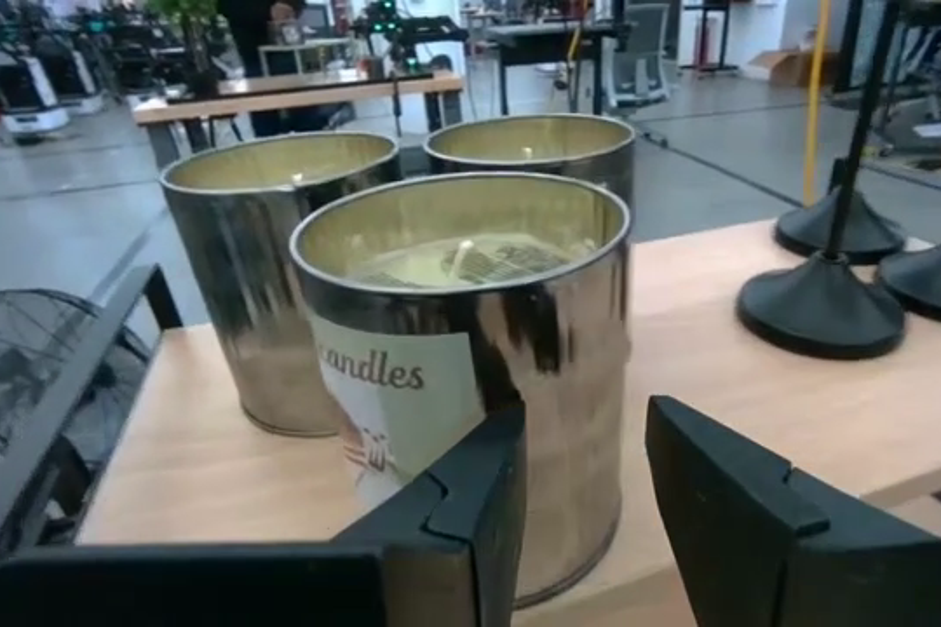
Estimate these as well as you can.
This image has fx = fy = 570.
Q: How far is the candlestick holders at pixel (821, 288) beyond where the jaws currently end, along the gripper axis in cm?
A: 13.7 centimetres
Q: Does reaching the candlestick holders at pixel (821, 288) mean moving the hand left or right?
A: Right
